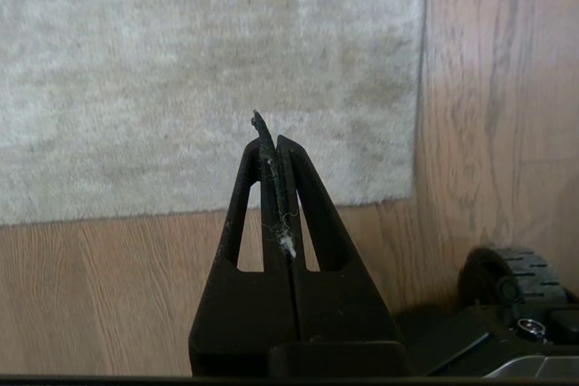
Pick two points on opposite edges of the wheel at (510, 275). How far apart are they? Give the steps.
Real size ≈ 12.1 cm
Endpoints: (459, 278), (555, 274)
Apparent size = √((555 - 459)² + (278 - 274)²) = 96 px
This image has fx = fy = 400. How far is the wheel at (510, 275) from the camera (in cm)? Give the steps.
Distance from the camera = focal length · real size / apparent size = 400 · 12.1 / 96 = 50.4 cm
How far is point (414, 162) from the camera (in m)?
0.552
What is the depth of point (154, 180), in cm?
55.7
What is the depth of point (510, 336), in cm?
36.0
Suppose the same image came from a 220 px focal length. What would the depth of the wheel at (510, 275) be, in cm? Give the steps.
Distance from the camera = focal length · real size / apparent size = 220 · 12.1 / 96 = 27.7 cm
